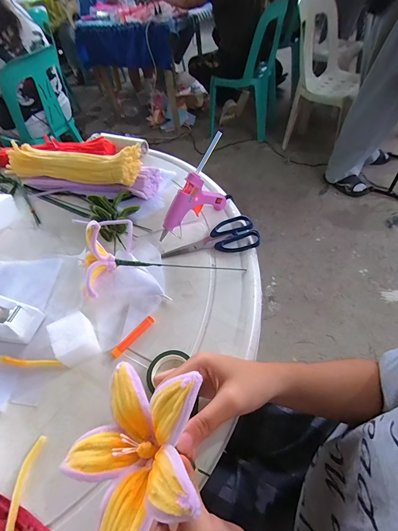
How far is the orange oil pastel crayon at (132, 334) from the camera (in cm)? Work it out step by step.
Opposite edges: (112, 356), (153, 318)
Physical size across the line of sight ≈ 7.5 cm
Size in the image = √((153 - 112)² + (356 - 318)²) = 56 px
Focal length ≈ 280 px
Distance from the camera = focal length · physical size / size in the image = 280 · 7.5 / 56 = 37.5 cm
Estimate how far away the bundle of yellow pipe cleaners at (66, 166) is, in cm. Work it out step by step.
Opposite edges: (9, 162), (141, 165)
Physical size across the line of sight ≈ 26.8 cm
Size in the image = √((141 - 9)² + (165 - 162)²) = 132 px
Distance from the camera = focal length · physical size / size in the image = 280 · 26.8 / 132 = 56.8 cm
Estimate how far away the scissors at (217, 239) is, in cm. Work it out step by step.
Opposite edges: (161, 257), (255, 229)
Physical size across the line of sight ≈ 16.3 cm
Size in the image = √((255 - 161)² + (257 - 229)²) = 98 px
Distance from the camera = focal length · physical size / size in the image = 280 · 16.3 / 98 = 46.6 cm
